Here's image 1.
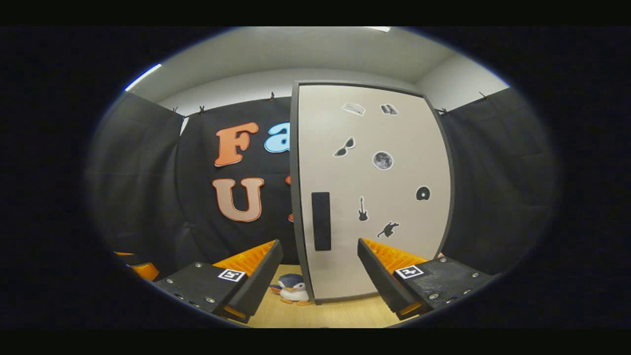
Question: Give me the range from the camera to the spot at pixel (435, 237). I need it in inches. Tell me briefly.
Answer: Roughly 12.0 inches.

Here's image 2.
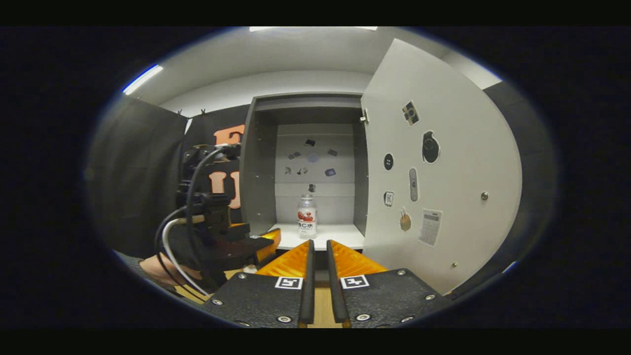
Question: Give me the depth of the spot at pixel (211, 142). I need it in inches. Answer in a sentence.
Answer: The spot at pixel (211, 142) sits about 32.7 inches away.

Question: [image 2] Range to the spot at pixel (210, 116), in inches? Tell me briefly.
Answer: 32.2 inches from the camera.

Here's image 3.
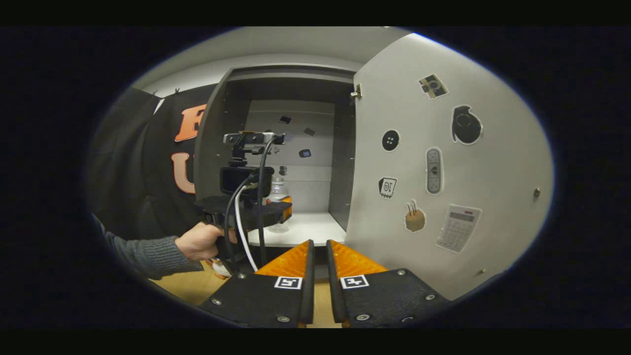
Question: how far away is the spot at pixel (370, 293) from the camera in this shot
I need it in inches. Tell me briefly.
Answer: Estimated at 2.0 inches.

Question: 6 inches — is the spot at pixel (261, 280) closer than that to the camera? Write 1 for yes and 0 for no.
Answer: 1

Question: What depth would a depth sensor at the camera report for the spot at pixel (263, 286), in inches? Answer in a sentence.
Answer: It's 2.3 inches away.

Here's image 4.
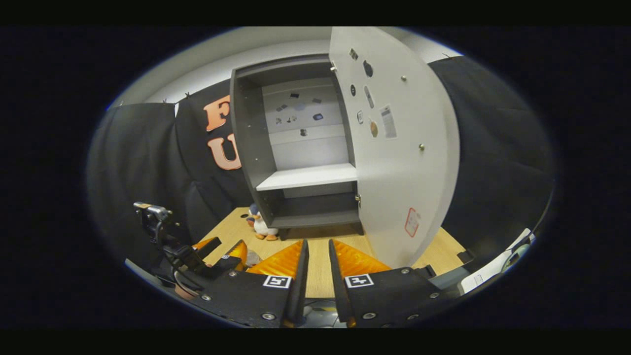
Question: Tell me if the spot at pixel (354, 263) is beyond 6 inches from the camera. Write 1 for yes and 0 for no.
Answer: 0

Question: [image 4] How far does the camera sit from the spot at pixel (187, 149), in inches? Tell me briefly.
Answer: Maybe 29.9 inches.

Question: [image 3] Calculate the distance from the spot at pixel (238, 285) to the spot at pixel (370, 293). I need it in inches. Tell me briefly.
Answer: Roughly 2.6 inches.

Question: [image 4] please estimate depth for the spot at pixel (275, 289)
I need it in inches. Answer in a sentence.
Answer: The depth is 2.4 inches.

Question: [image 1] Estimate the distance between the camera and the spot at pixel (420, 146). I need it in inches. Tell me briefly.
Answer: Roughly 12.2 inches.

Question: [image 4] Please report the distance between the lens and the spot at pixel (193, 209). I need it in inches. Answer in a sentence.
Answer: The depth is 34.4 inches.

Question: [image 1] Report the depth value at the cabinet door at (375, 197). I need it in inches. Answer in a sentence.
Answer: It's about 12.1 inches away.

